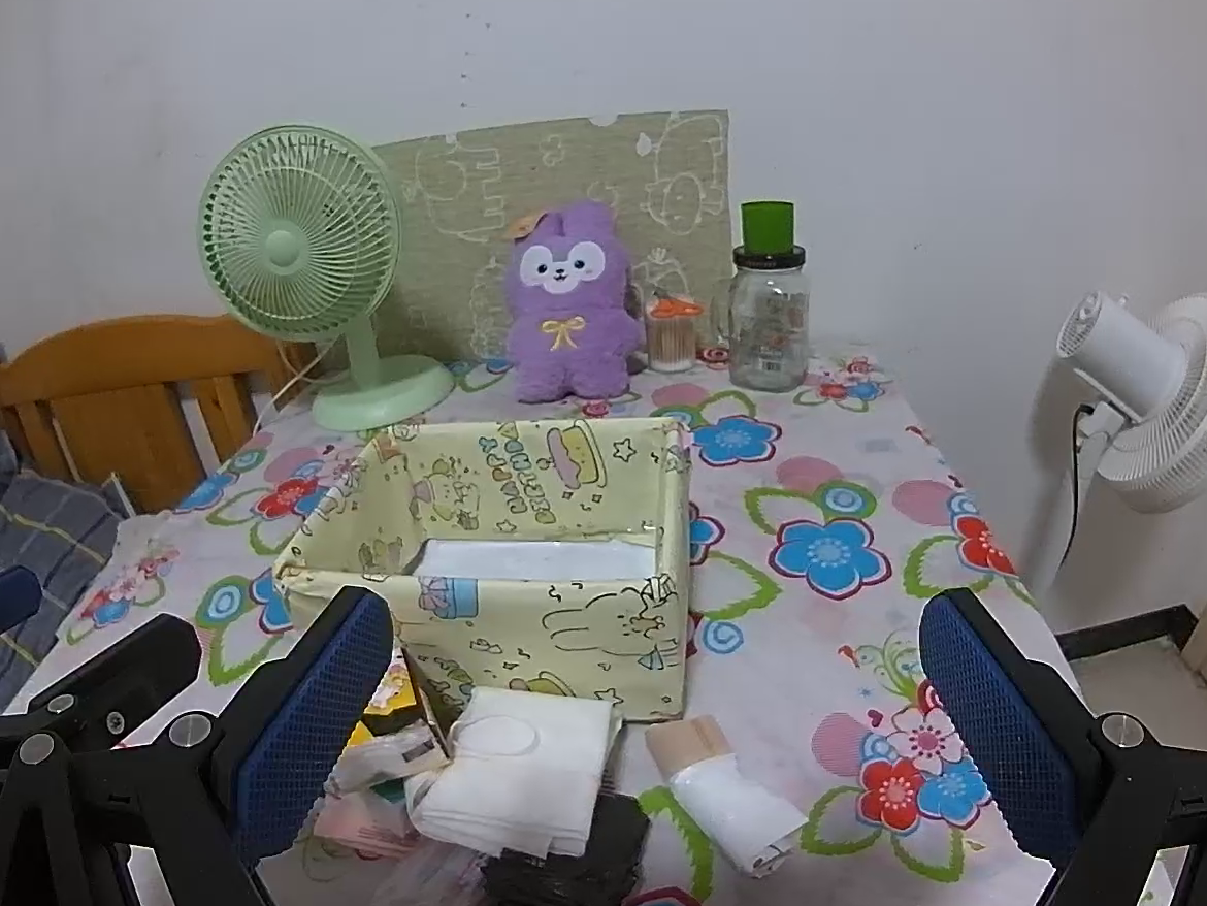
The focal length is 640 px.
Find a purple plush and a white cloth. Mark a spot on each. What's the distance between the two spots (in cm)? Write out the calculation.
Purple plush: at (571, 335), depth ~ 62.3 cm
White cloth: at (519, 782), depth ~ 20.9 cm
Difference across the image ~ 21.8 cm
Depth difference = 62.3 - 20.9 = 41.4 cm
Straight-line distance = sqrt(difference across the image**2 + depth difference**2) = sqrt(21.8**2 + 41.4**2) = 46.8 cm
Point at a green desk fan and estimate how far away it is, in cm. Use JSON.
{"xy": [296, 224], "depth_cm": 48.2}
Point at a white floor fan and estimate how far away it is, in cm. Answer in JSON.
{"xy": [1178, 382], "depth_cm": 54.6}
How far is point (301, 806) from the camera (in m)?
0.066
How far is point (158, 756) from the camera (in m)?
0.053
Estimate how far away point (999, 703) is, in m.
0.076
